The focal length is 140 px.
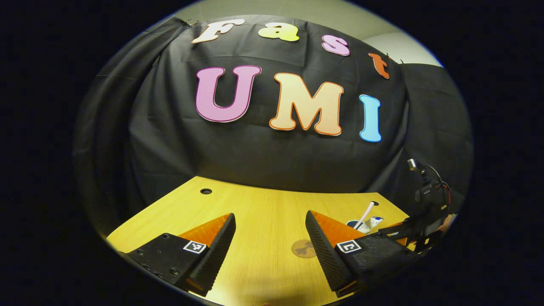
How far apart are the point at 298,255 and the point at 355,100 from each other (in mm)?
791

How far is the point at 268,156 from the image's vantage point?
618 mm

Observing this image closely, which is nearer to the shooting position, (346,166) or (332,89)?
(332,89)

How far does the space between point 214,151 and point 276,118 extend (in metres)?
0.33

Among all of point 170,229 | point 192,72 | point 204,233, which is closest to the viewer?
point 204,233

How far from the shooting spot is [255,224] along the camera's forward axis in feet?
1.28

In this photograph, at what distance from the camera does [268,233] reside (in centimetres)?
35.3

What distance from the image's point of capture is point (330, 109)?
55.9cm

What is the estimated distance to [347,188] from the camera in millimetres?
682

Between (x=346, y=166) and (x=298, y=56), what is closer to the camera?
(x=298, y=56)

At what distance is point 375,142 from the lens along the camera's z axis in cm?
60.6

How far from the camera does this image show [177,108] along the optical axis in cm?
50.1

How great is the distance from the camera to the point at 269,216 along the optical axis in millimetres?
443

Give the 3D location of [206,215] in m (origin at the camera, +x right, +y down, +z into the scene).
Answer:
(-0.224, 0.230, 0.383)

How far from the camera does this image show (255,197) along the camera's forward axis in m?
0.57

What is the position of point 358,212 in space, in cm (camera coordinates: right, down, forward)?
(39.5, 29.0, 47.7)

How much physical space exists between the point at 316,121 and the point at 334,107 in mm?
124

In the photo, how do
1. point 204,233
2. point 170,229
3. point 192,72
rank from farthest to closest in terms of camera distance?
point 192,72
point 170,229
point 204,233

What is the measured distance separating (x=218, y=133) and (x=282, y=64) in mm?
474

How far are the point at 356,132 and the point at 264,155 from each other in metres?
0.49

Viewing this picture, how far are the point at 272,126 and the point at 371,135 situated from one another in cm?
54.0

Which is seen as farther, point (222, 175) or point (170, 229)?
point (222, 175)

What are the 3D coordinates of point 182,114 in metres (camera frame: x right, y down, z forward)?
(-0.431, -0.226, 0.518)
